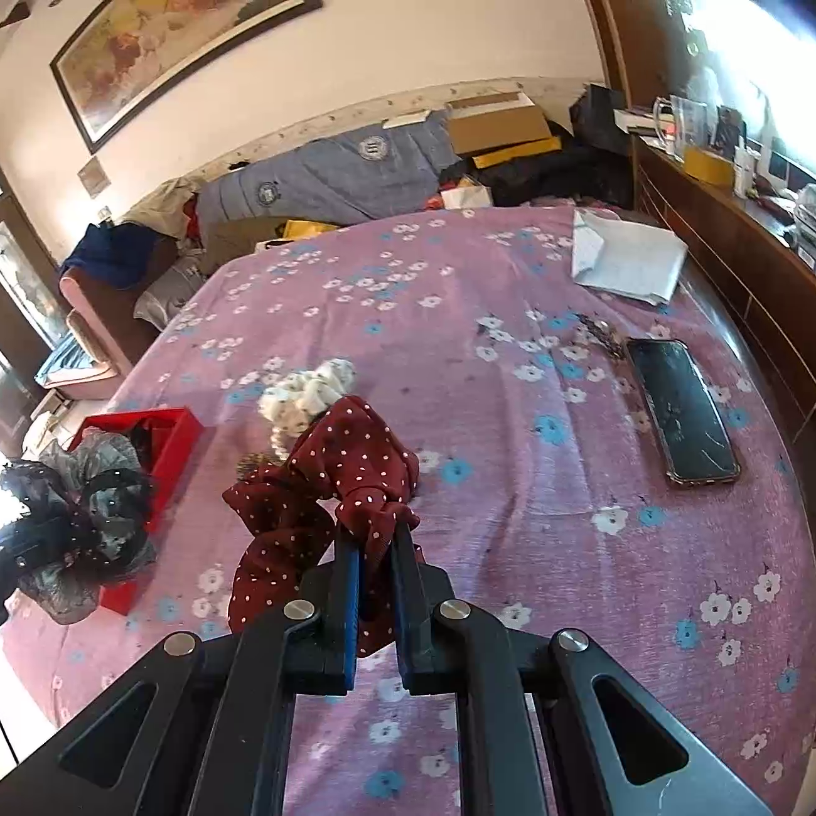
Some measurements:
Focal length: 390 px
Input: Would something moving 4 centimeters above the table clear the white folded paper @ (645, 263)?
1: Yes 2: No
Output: 1: Yes
